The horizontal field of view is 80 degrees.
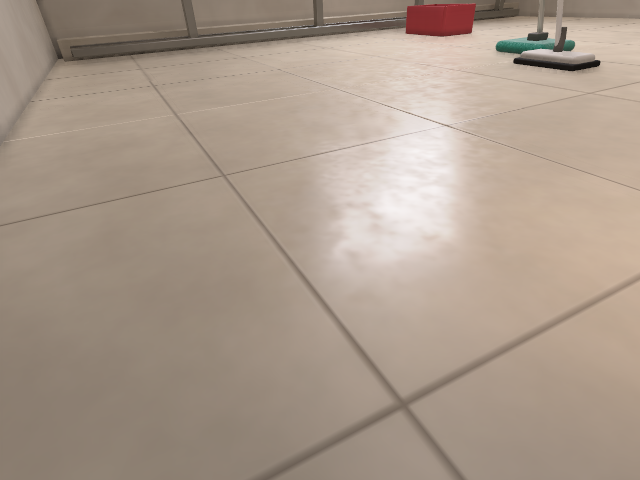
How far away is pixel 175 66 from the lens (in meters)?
2.12

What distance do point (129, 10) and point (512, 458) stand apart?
3.45m

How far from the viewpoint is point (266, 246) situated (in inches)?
21.30

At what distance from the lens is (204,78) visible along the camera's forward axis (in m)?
1.75

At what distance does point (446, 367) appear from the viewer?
35.4 cm

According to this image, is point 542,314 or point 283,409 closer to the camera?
point 283,409

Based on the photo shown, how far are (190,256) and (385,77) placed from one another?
1.32m

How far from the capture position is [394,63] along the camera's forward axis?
184.8cm

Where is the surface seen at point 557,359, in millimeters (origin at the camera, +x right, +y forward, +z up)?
(221, 356, -111)

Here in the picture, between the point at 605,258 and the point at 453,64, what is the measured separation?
153.0 centimetres

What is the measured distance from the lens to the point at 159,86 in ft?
5.34

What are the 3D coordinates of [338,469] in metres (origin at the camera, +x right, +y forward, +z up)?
(0.014, 0.283, -0.170)

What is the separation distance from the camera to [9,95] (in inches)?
48.81

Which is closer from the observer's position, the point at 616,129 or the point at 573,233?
the point at 573,233

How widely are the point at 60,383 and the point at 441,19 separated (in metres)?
3.10

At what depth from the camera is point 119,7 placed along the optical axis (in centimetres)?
273.9

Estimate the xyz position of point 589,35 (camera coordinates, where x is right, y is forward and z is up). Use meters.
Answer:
(1.703, 2.413, 1.293)

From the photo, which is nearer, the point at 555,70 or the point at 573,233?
the point at 573,233

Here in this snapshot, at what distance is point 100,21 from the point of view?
2727mm

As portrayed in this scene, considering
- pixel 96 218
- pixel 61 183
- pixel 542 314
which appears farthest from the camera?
pixel 61 183

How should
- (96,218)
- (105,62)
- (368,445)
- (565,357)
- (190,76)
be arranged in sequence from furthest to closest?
(105,62) → (190,76) → (96,218) → (565,357) → (368,445)

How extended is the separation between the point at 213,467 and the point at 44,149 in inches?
39.43

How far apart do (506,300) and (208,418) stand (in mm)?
330
